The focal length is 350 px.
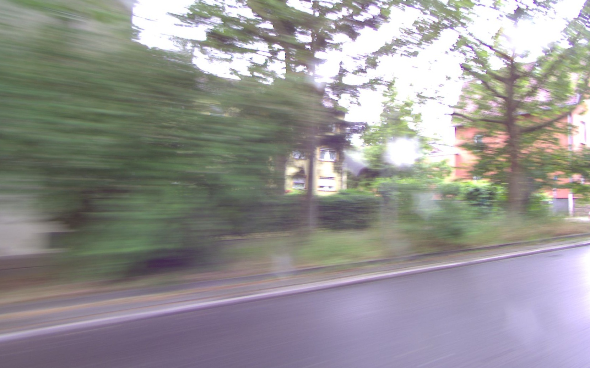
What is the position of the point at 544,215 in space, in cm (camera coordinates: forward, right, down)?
(1033, 730, 90)

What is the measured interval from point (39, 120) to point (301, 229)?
15.0 ft

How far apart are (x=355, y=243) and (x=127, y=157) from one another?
4998mm

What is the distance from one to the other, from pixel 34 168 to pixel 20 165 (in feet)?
0.52

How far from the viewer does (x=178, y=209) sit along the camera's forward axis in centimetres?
456

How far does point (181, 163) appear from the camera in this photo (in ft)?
14.7

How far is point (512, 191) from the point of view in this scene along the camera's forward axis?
11.4 m

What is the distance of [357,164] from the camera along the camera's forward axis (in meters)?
18.5

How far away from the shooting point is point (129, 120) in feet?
13.2

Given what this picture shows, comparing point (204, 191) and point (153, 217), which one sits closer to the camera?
point (153, 217)

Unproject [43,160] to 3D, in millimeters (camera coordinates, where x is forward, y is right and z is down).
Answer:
(3643, -2645, -235)

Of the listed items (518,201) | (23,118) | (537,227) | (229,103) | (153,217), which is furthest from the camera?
(518,201)

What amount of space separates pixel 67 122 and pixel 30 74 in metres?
0.58

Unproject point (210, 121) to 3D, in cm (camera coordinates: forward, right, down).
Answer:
(448, -109, -77)

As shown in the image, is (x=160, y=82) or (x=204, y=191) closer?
(x=160, y=82)

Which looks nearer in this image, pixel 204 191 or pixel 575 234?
pixel 204 191

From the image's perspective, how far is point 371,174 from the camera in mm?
18923

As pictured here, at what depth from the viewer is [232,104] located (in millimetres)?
5605

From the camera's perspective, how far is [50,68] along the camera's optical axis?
13.2 feet

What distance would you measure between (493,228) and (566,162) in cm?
578

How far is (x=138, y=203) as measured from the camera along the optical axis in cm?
405

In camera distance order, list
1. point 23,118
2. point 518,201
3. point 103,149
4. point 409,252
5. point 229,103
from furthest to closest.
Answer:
point 518,201, point 409,252, point 229,103, point 103,149, point 23,118

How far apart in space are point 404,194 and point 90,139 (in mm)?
6226
